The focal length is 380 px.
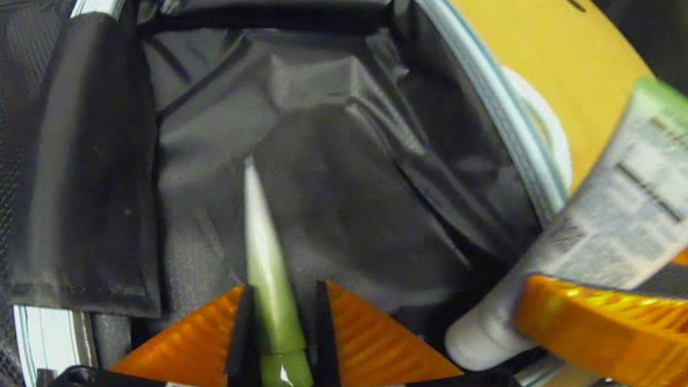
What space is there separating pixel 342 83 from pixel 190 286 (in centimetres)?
17.1

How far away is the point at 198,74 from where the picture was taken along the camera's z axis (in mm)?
203

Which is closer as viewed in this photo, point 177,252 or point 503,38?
point 177,252

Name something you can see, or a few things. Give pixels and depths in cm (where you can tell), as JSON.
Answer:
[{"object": "white-and-green tube", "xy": [637, 202]}, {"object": "thin pale green tube", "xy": [267, 263], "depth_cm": 15.9}]

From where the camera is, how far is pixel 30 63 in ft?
0.443

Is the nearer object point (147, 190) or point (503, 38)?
point (147, 190)

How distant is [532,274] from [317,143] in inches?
5.61

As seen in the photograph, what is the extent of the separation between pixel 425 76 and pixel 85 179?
217mm

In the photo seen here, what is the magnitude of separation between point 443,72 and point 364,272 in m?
0.149

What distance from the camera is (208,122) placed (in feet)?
0.631

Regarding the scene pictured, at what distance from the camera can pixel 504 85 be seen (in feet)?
0.642

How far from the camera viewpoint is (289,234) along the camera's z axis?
0.185 meters

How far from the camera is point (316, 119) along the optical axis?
22.0cm

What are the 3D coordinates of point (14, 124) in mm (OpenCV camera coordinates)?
(-156, -30, 123)

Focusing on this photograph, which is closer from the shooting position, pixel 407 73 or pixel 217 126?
pixel 217 126

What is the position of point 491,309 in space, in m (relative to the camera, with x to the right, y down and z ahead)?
(0.060, 0.055, 0.138)

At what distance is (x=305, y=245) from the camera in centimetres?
18.5

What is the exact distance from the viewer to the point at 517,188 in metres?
0.188
